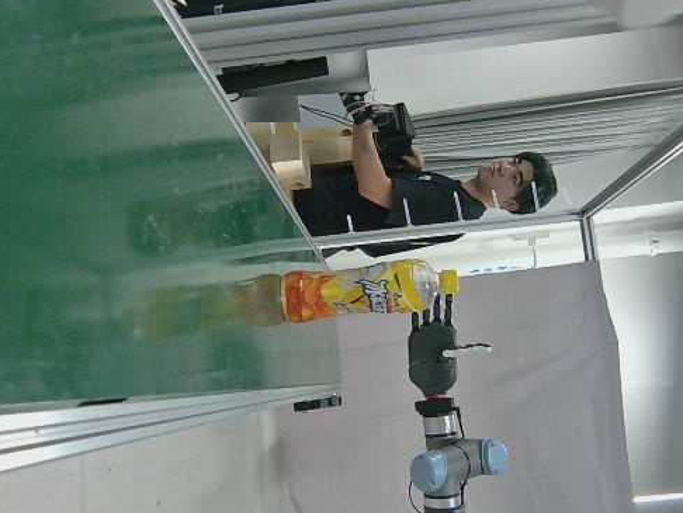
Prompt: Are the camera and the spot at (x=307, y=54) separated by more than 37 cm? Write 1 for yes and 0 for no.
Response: 1

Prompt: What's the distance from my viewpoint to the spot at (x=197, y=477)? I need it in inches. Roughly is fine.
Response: The depth is 40 in.

